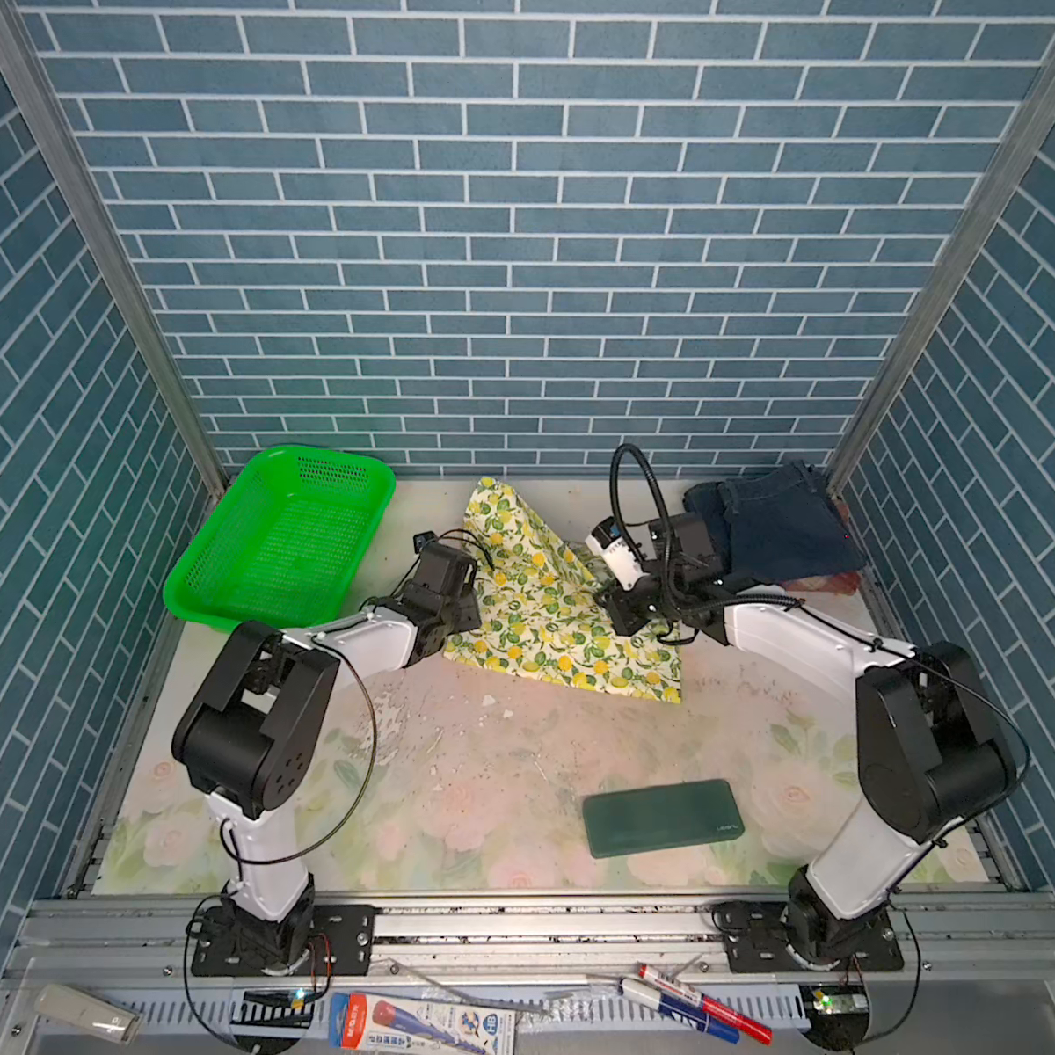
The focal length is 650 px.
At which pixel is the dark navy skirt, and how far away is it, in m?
(788, 523), 1.094 m
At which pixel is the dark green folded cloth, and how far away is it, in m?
(702, 811), 0.841 m
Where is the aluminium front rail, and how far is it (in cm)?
(64, 966), 75.6 cm
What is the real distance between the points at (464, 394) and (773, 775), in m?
0.767
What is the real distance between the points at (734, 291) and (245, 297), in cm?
74.6
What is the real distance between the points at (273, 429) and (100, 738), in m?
0.576
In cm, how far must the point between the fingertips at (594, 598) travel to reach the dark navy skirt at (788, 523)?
39.9
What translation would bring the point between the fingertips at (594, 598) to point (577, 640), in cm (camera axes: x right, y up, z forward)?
-1.8, -7.1, 6.0
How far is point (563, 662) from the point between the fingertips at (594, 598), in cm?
11.8
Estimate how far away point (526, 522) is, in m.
1.079
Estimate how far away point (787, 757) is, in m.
0.899
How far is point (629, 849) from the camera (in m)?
0.822
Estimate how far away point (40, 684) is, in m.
0.789
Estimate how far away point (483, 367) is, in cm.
109.1
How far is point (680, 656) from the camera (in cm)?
99.4
